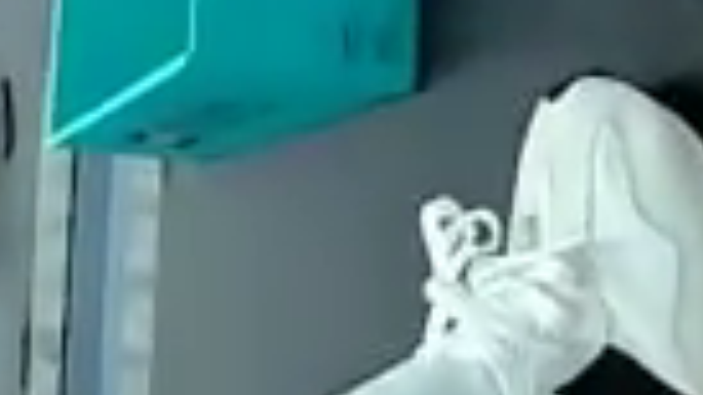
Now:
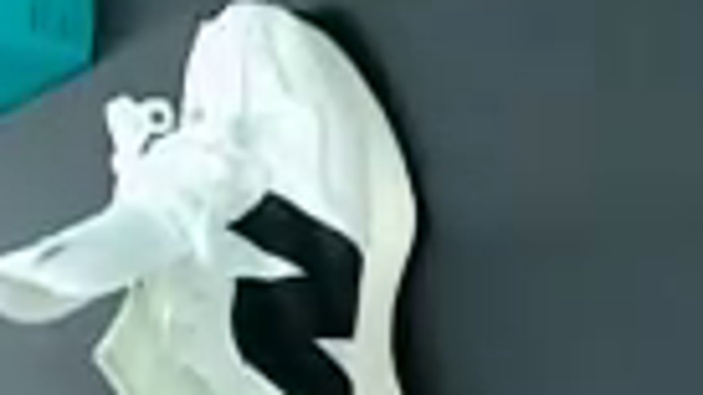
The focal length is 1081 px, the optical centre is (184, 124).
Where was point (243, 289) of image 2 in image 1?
out of view
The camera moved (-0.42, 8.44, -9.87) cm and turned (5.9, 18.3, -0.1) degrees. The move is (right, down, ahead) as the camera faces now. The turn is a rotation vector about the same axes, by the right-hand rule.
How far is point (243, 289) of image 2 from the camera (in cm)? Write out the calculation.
In image 1: out of view, so can't triangulate
Depth ≈ 43.5 cm
